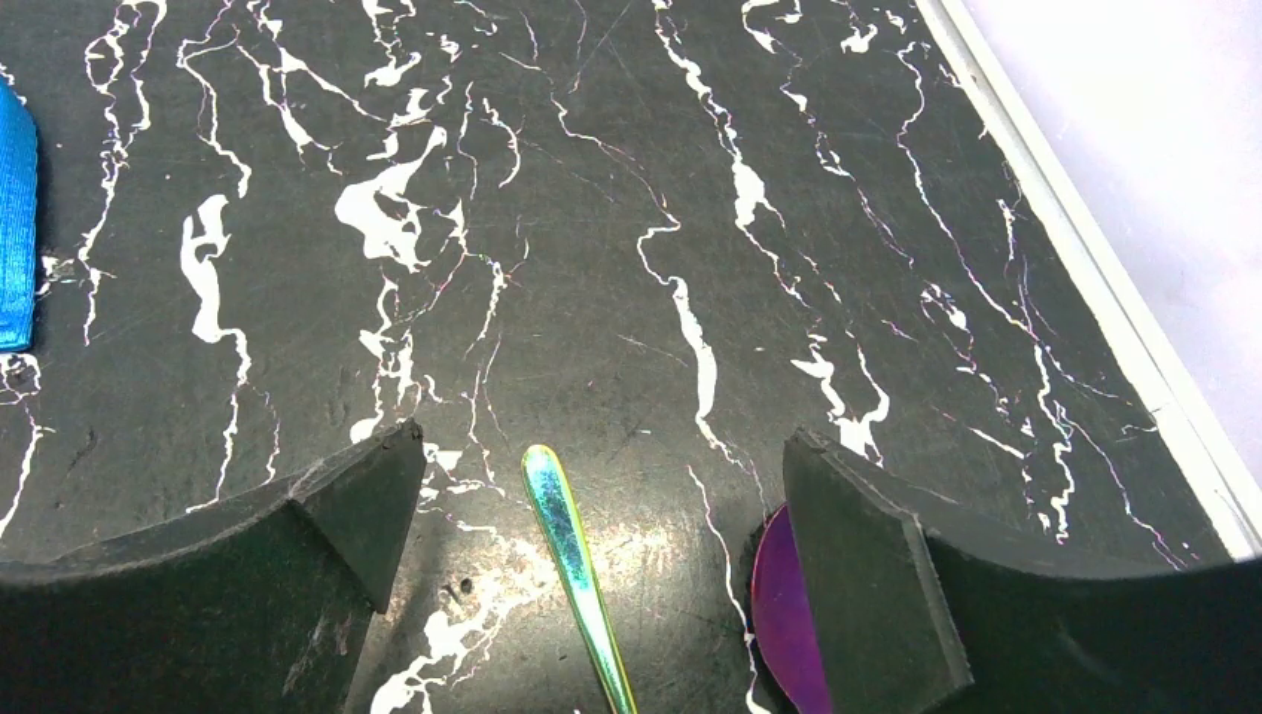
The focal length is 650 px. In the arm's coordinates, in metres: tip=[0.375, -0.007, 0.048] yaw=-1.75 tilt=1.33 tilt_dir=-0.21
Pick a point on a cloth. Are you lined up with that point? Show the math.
Cloth: at (11, 316)
Spot straight below the gripper: (589, 483)
Offset right in the image: about -0.159 m
Offset up in the image: about 0.041 m
Image right, in the arm's axes = (cos(yaw), sin(yaw)) = (cos(-1.75), sin(-1.75)) = (-0.178, -0.984)
Image up, in the arm's axes = (-sin(yaw), cos(yaw)) = (0.984, -0.178)
Move = offset right * image right + offset up * image up = -0.159 * (-0.178, -0.984) + 0.041 * (0.984, -0.178) = (0.069, 0.149) m
Target = tip + move = (0.375, -0.007) + (0.069, 0.149) = (0.444, 0.142) m
Distance to move = sqrt(0.069^2 + 0.149^2) = 0.164 m
Lined up (within 0.02 m)? 0.164 >= 0.02, so no
